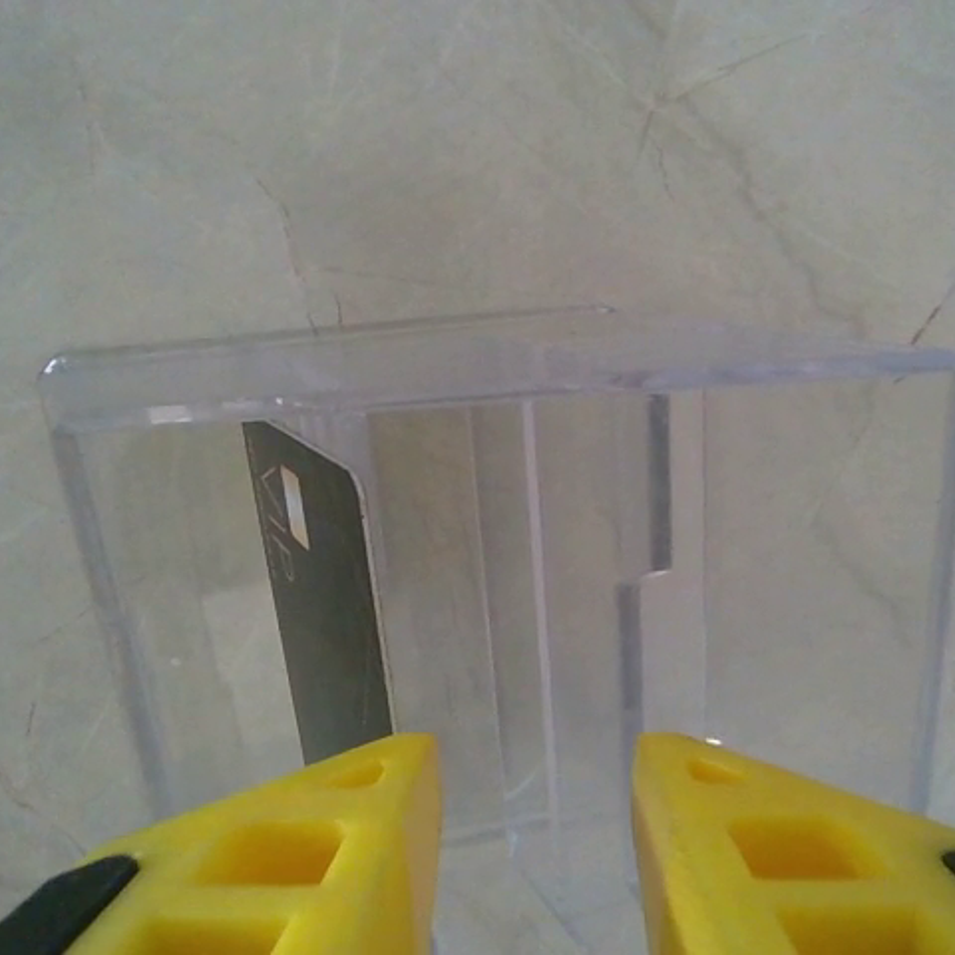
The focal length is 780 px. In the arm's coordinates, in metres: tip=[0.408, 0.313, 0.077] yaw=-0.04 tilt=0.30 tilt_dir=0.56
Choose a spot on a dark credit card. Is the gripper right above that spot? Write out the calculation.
Dark credit card: at (319, 597)
Going straight down, the gripper lands at: (456, 579)
Gap right in the picture: about -0.024 m
Gap up in the picture: about 0.005 m (measured parallel to the ground, though from here the point appears below the landing spot)
Picture right, in the arm's axes = (cos(yaw), sin(yaw)) = (cos(-0.04), sin(-0.04)) = (0.999, -0.040)
Picture up, in the arm's axes = (-sin(yaw), cos(yaw)) = (0.040, 0.999)
Move = gap right * picture right + gap up * picture up = -0.024 * (0.999, -0.040) + 0.005 * (0.040, 0.999) = (-0.024, 0.006) m
Target = tip + move = (0.408, 0.313) + (-0.024, 0.006) = (0.384, 0.319) m
Length of the move = sqrt((-0.024)^2 + 0.006^2) = 0.025 m
Lined up (within 0.02 m)? 0.025 >= 0.02, so no
